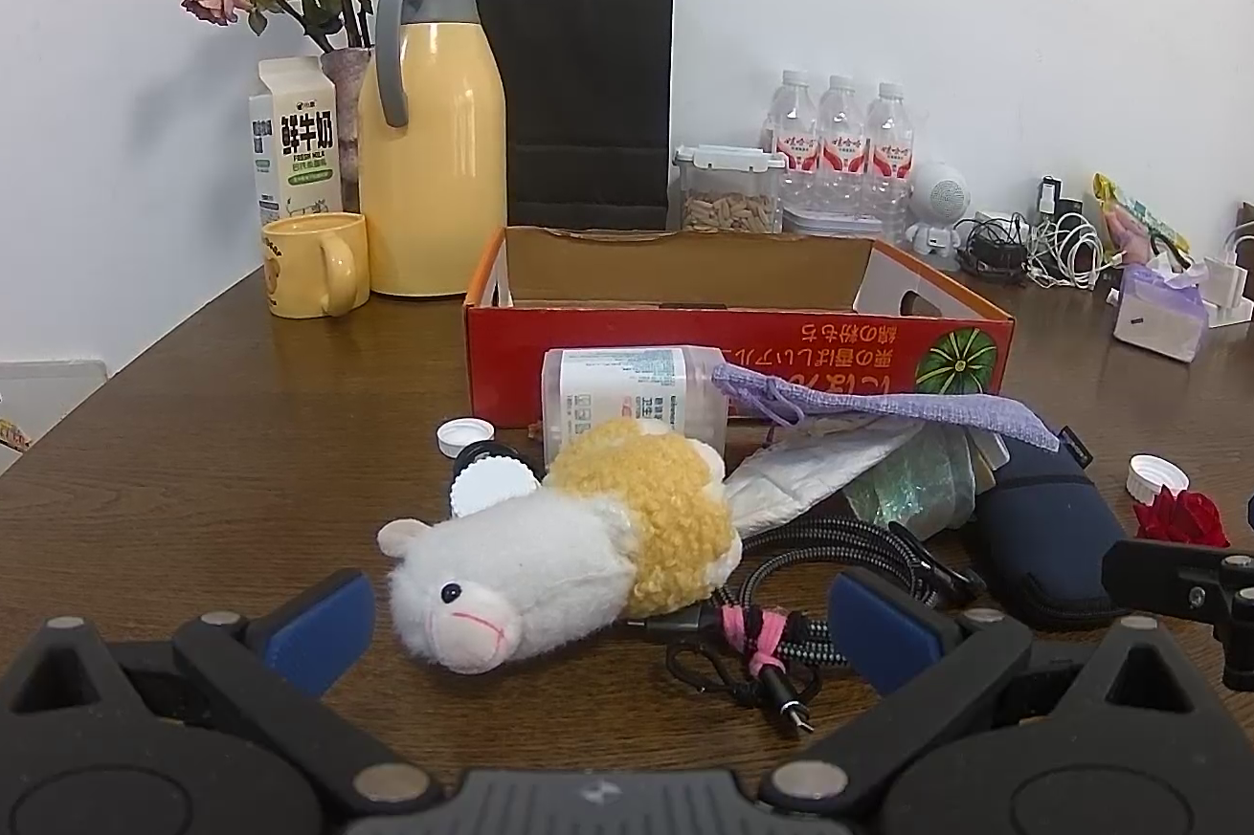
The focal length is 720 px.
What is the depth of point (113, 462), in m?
0.350
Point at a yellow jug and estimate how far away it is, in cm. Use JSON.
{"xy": [429, 101], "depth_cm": 56.7}
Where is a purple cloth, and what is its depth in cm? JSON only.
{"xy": [759, 395], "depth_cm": 27.5}
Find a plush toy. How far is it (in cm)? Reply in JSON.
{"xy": [626, 529], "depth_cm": 22.0}
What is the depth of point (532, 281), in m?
0.597
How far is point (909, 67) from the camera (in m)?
0.804
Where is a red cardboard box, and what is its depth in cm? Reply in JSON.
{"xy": [849, 322], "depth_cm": 38.0}
